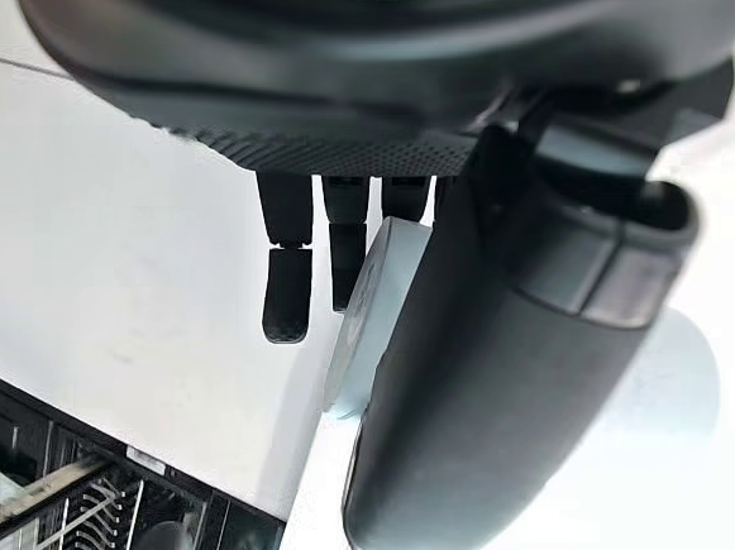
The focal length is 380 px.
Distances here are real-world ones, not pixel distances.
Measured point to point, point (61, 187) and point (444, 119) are twenty-two inches apart.
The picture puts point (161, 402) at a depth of seventeen inches.
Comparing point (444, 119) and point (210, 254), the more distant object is point (210, 254).
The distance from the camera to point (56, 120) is eighteen inches.
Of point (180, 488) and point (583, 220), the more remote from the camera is point (180, 488).
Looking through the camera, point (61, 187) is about eighteen inches away.
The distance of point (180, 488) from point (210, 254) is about eleven inches.
